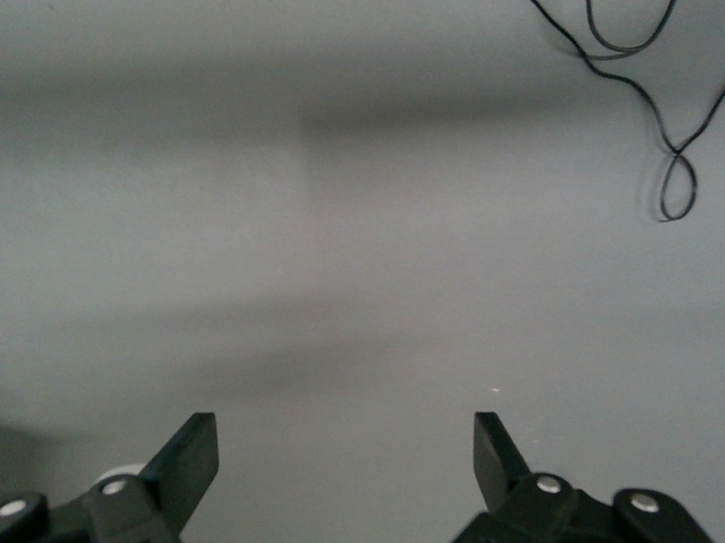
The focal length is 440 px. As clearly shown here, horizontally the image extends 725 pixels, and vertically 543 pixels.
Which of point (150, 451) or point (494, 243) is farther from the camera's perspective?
point (150, 451)

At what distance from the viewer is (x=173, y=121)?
1.572 ft

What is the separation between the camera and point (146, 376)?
0.54m

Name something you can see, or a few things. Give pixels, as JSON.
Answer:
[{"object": "loose black cable", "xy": [634, 79]}]

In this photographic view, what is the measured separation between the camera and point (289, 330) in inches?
20.47

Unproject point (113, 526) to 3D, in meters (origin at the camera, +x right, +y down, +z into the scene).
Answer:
(-0.052, 0.053, 0.090)

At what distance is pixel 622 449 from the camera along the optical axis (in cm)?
54.0

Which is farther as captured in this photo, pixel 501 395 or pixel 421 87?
pixel 501 395

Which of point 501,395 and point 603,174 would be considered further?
point 501,395

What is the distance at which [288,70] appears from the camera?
467 millimetres

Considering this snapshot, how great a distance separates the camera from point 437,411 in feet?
1.76

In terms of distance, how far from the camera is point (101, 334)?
52.6 cm

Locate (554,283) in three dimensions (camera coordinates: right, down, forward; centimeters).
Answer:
(21.7, 1.2, 50.3)

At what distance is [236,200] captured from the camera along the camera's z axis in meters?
0.49

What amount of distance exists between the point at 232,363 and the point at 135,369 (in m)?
0.12

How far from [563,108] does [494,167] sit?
9.5 centimetres

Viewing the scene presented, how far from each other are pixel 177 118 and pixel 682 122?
1.799 ft

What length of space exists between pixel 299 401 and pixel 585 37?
0.52 metres
